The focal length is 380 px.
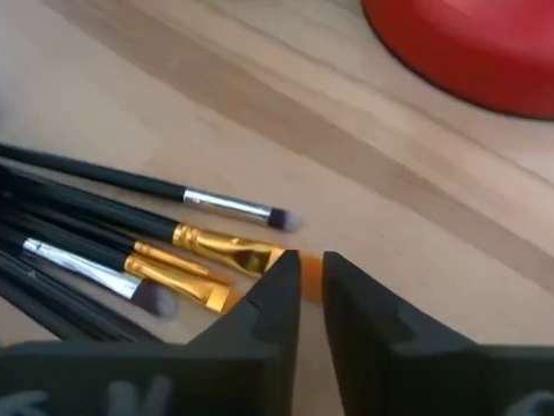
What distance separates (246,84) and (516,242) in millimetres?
118

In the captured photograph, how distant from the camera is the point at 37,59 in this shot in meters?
0.169

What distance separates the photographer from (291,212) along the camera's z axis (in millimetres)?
130

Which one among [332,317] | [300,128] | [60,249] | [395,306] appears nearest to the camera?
[395,306]

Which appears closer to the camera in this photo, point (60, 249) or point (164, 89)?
point (60, 249)

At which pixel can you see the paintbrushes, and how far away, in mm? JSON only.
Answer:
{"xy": [134, 260], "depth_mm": 122}

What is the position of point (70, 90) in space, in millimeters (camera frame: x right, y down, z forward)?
(-88, -50, 160)

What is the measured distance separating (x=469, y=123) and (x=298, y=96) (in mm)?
69

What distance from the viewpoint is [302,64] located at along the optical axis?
163mm

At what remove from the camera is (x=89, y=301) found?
118 mm

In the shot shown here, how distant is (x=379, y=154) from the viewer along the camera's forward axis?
0.462ft

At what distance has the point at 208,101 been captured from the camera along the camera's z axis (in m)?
0.155

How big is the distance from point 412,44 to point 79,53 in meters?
0.146

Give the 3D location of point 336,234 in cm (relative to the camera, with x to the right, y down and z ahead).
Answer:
(2.0, 0.9, 12.7)

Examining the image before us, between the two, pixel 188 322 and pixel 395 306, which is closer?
pixel 395 306

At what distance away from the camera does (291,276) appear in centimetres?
8.7

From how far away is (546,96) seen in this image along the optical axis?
0.136m

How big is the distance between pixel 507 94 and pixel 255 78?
99mm
